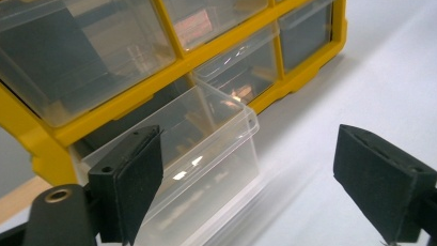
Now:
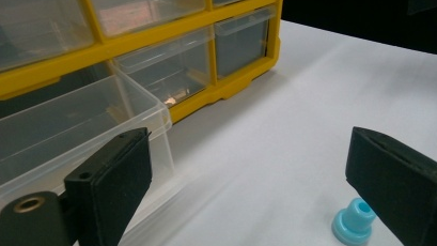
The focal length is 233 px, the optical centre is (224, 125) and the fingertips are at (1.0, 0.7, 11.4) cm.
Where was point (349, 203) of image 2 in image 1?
out of view
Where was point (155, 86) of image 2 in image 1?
[223, 89]
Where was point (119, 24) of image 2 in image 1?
[189, 37]
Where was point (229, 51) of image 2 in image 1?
[293, 43]
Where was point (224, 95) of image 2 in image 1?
[293, 88]
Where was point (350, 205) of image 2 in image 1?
out of view
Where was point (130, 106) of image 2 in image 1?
[210, 111]
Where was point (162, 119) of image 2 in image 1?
[250, 123]
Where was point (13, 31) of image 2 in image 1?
[110, 60]
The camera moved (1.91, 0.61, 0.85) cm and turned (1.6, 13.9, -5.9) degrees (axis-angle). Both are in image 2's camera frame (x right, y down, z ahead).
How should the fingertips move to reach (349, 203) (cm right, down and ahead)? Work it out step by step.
Same point in image 1: out of view, so can't triangulate
Depth ≈ 17.4 cm
Right of the camera = (x - centre x) × depth / focal length = (349 - 224) × 17.4 / 233 = 9.3 cm
Down from the camera = (y - centre y) × depth / focal length = (203 - 125) × 17.4 / 233 = 5.8 cm
Offset = (right, down, depth) - fingertips = (9.3, 5.8, 17.4) - (1.0, 0.7, 11.4) = (8.3, 5.1, 6.0) cm
Between the fingers? no
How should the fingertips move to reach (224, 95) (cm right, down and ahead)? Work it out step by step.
Same point in image 1: (293, 88)
Lens distortion: small
Corrected for the turn = (293, 88) rotated by (-1.6, -13.9, 5.9) degrees = (237, 100)
Parallax in x = 237 - 224 = 13 px
Pixels from centre = 237 - 224 = 13 px
Depth = (focal length × move right - pixels from centre × move ahead) / parallax = (233 × 1.91 - 13 × 0.85) / 13 = (445.03 - 11.05) / 13 = 433.98 / 13 = 33.4 cm
Right of the camera = (x - centre x) × depth / focal length = (224 - 224) × 33.4 / 233 = 0.0 cm
Down from the camera = (y - centre y) × depth / focal length = (95 - 125) × 33.4 / 233 = -4.3 cm
Offset = (right, down, depth) - fingertips = (0.0, -4.3, 33.4) - (1.0, 0.7, 11.4) = (-1.0, -5.0, 22.0) cm
Between the fingers? no
